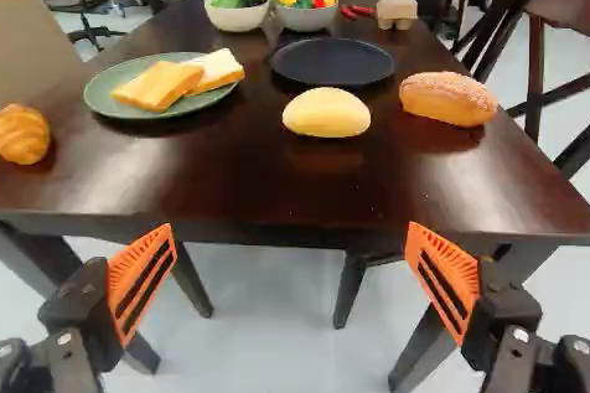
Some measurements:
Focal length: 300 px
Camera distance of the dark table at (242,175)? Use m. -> approximately 0.353 meters
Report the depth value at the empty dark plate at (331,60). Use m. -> approximately 0.616 meters
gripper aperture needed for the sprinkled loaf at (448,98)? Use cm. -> approximately 7.1 centimeters
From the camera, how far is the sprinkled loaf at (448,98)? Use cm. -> approximately 41.4 centimeters
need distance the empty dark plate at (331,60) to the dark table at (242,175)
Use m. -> approximately 0.384 meters
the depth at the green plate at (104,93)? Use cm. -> approximately 50.2 centimeters
